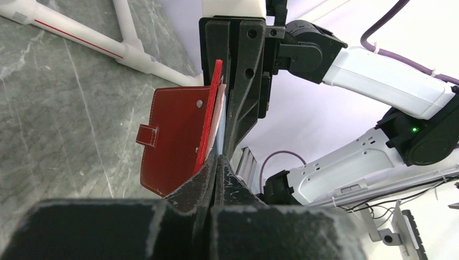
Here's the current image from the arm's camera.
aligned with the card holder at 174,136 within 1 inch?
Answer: No.
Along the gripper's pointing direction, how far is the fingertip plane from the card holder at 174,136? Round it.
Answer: 5 centimeters.
